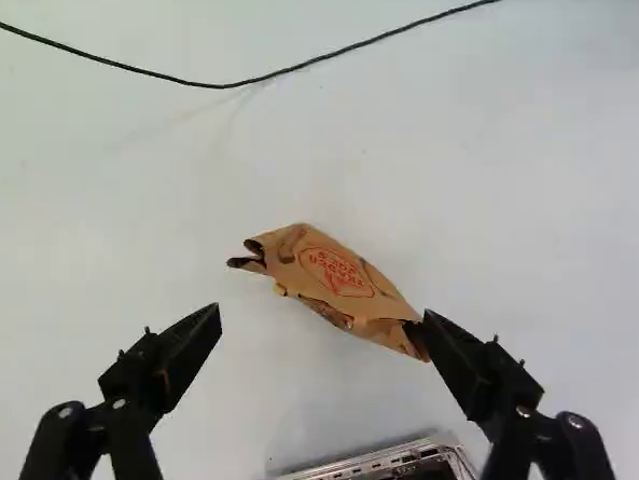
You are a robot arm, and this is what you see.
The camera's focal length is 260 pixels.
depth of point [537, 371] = 69.2 cm
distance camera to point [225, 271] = 74.7 cm
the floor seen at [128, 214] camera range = 77.0 cm
